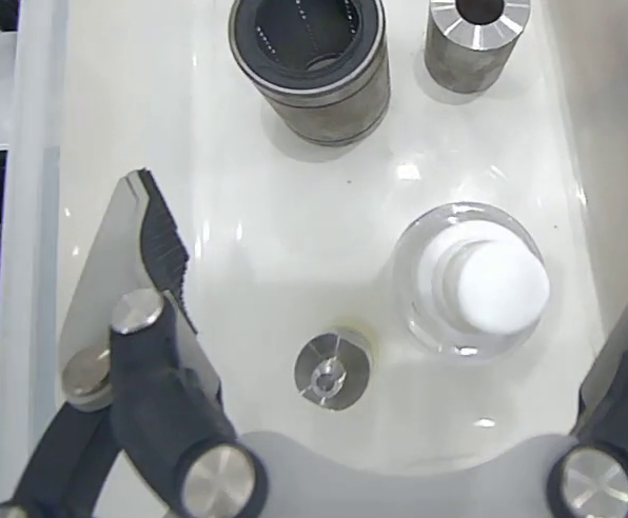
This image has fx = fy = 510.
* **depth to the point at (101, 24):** 182 mm.
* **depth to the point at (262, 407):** 231 mm.
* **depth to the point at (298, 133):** 220 mm.
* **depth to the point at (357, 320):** 224 mm.
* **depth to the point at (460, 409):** 217 mm.
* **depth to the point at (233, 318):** 233 mm.
